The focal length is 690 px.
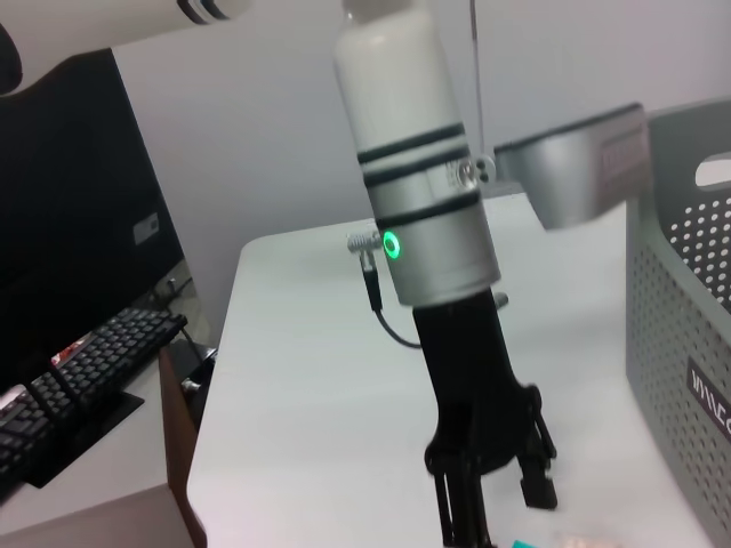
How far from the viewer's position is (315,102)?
32.41 inches

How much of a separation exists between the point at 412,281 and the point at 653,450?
9.20 inches

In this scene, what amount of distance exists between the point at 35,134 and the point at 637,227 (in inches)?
26.54

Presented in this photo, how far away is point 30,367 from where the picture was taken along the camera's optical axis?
0.865 meters

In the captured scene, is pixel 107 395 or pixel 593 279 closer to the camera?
pixel 593 279

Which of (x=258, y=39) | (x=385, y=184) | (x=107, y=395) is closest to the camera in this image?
(x=385, y=184)

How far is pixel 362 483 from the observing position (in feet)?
1.584

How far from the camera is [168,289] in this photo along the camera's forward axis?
2.201 m

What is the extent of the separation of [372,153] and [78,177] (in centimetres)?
64.3

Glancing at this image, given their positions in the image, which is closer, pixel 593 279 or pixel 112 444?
pixel 593 279

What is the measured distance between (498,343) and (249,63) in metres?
0.568

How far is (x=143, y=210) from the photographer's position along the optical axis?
966mm

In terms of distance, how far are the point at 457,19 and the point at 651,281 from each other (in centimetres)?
48.4

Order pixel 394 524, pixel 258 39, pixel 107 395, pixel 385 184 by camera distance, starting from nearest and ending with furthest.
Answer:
pixel 385 184
pixel 394 524
pixel 258 39
pixel 107 395

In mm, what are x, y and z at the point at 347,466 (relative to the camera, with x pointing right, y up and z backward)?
(-18, -136, -500)

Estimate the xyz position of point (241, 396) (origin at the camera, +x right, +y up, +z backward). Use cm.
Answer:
(-11.2, -10.2, -59.3)

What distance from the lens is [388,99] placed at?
1.057 ft

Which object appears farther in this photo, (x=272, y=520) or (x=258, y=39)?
(x=258, y=39)

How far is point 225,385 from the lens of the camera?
1.998ft

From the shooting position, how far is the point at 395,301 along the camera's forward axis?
26.31 inches

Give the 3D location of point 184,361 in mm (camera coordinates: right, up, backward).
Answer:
(-446, -198, -1649)

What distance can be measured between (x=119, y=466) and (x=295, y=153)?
0.433 metres

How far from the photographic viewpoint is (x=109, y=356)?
1.014 metres
